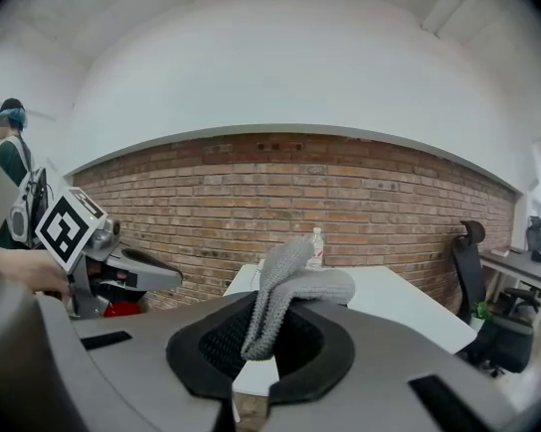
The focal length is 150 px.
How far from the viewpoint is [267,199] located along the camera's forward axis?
75.9cm

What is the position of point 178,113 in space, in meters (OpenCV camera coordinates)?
(-0.472, -0.535, 0.613)

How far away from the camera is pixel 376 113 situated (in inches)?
21.42

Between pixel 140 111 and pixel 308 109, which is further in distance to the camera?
pixel 140 111

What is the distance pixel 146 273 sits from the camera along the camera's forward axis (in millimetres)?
143

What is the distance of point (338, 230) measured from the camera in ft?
2.425

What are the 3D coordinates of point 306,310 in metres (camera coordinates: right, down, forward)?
(0.020, 0.051, 0.072)

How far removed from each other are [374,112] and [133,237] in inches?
65.29

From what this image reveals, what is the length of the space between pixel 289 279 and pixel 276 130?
720 mm

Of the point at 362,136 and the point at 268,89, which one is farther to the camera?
the point at 362,136

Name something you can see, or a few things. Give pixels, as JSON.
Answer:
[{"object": "water bottle", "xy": [316, 246]}]

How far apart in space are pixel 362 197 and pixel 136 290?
88.8 cm

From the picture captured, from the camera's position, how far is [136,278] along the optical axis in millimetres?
132

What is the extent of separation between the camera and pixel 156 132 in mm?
634

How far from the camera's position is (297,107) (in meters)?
0.574

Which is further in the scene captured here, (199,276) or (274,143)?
(199,276)

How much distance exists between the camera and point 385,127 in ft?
1.793

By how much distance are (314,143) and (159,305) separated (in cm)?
153.1
